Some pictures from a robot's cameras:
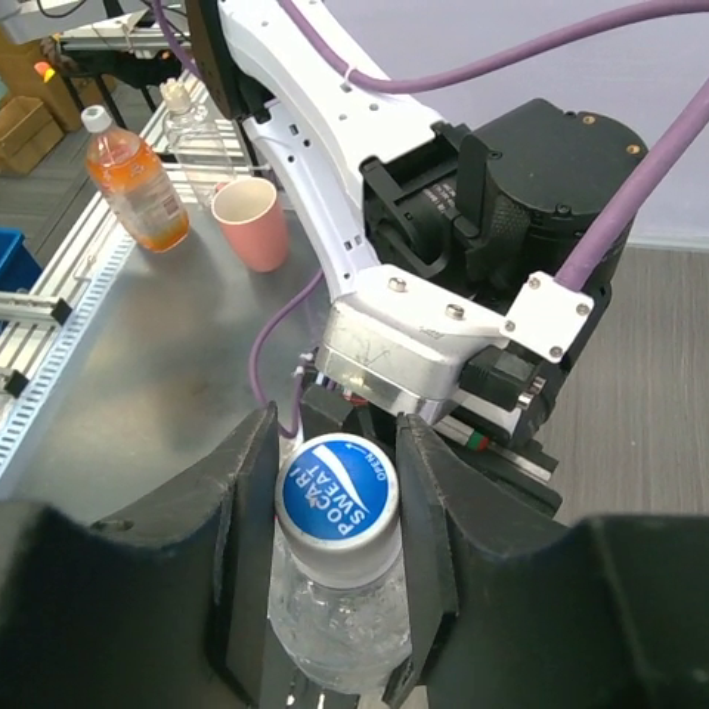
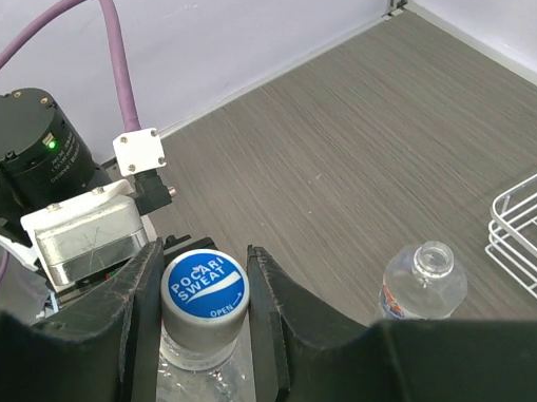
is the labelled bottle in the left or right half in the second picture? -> right
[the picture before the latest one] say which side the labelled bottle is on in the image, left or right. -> left
